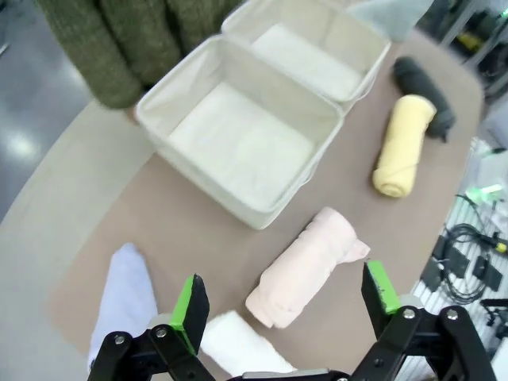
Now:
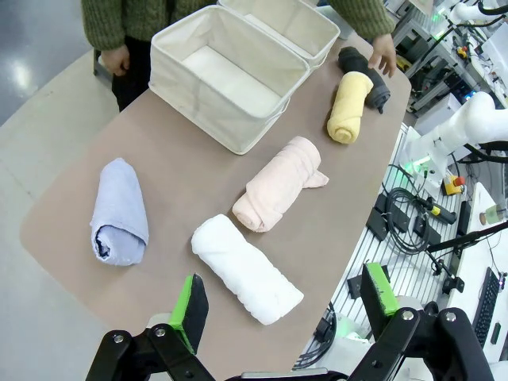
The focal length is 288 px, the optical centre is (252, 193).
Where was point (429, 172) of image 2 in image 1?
[499, 201]
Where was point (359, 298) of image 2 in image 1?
hidden
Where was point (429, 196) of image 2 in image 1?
[496, 230]
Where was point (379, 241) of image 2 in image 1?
[431, 292]
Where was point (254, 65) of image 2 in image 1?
[279, 105]
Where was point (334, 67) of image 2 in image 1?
[388, 84]
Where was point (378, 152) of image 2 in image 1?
[437, 199]
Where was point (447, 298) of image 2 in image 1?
[498, 343]
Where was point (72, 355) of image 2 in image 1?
hidden
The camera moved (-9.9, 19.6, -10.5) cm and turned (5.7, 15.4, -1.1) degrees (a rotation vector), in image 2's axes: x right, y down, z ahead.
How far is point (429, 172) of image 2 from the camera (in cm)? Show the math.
Match in image 1: (499, 201)
Lens distortion: too large to triangulate
Estimated depth ≈ 95.2 cm
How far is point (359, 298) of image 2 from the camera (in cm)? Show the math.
Match in image 1: hidden, so can't triangulate
Estimated depth ≈ 74.2 cm
